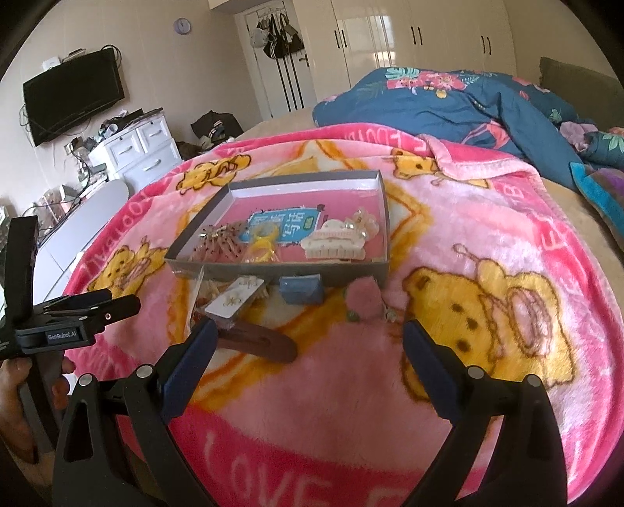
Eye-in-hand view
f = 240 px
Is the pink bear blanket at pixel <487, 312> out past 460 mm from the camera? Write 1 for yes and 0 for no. 0
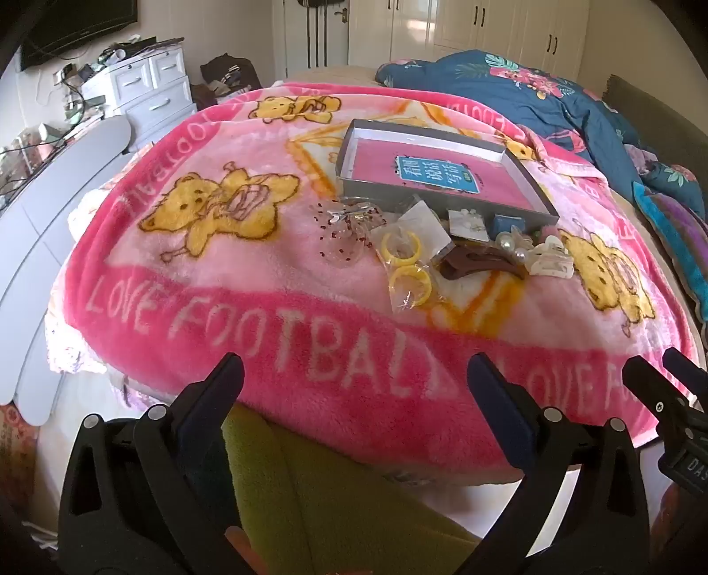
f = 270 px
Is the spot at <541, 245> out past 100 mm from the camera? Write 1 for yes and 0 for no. 1
